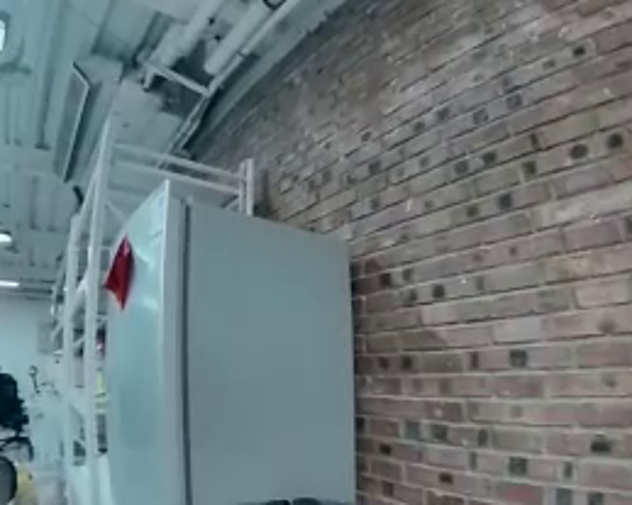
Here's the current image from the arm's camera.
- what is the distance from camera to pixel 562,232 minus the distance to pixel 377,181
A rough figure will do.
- approximately -0.42 m
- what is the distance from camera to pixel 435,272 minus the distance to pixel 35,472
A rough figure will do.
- approximately -0.74 m
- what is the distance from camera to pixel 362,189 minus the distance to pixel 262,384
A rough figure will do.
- approximately 0.40 m
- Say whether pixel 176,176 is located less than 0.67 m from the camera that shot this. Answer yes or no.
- no
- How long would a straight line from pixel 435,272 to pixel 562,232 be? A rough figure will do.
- approximately 0.31 m
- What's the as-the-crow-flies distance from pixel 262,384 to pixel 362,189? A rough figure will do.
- approximately 0.68 m
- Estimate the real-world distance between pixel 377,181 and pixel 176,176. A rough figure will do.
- approximately 0.76 m
